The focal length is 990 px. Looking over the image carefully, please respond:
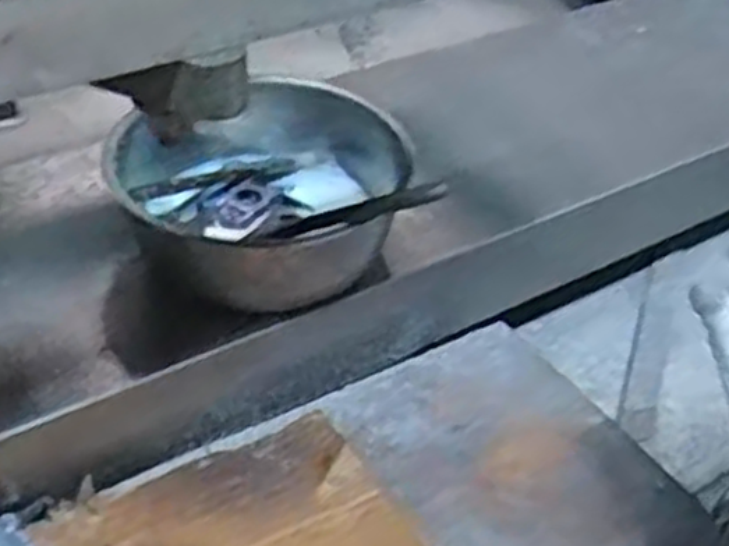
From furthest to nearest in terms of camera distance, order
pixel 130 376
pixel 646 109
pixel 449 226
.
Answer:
pixel 646 109, pixel 449 226, pixel 130 376

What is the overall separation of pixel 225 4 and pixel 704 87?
0.659m

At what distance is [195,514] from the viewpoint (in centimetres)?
57.0

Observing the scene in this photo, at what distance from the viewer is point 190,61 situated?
37.9cm

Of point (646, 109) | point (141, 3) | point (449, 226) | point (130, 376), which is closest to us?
point (141, 3)

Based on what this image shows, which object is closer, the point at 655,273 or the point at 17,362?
the point at 17,362

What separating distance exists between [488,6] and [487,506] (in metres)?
0.769

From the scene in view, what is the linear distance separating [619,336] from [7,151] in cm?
57.3

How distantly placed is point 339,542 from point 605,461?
0.575ft

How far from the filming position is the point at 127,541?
0.550 meters

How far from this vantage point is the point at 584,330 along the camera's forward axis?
792mm

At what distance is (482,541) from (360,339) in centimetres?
17.1

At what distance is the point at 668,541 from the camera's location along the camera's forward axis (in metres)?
0.560

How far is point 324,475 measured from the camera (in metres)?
0.588

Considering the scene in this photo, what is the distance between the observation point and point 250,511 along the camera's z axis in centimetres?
57.4

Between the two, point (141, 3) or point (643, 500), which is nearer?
point (141, 3)

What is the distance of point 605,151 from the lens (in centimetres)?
94.1

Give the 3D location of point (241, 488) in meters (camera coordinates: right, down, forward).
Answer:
(-0.072, 0.127, 0.586)

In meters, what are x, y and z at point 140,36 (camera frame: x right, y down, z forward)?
(-0.082, -0.087, 0.365)

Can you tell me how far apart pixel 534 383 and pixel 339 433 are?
0.462 feet

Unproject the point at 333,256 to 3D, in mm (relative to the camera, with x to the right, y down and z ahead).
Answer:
(-19, -10, 606)

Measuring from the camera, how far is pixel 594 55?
0.941 metres

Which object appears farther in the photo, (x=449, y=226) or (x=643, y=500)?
(x=449, y=226)
